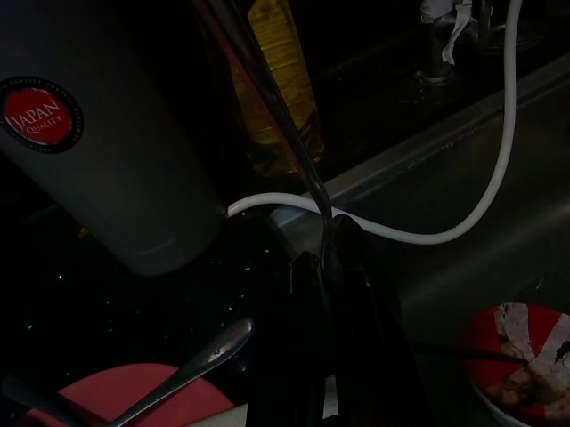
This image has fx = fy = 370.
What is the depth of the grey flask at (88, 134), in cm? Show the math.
Actual size ≈ 10.8 cm
Endpoints: (22, 170), (160, 95)
Apparent size = √((160 - 22)² + (170 - 95)²) = 157 px
Depth = focal length · actual size / apparent size = 370 · 10.8 / 157 = 25.5 cm
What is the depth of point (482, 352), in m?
0.371
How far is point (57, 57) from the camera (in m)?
0.209
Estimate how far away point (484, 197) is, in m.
0.398
